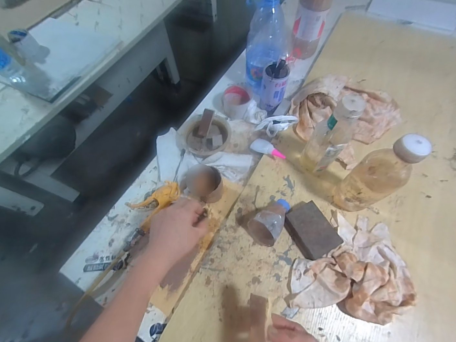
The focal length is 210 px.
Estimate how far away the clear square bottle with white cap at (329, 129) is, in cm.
42.5
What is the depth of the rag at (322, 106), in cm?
55.8
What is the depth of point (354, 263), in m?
0.372
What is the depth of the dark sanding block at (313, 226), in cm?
43.3
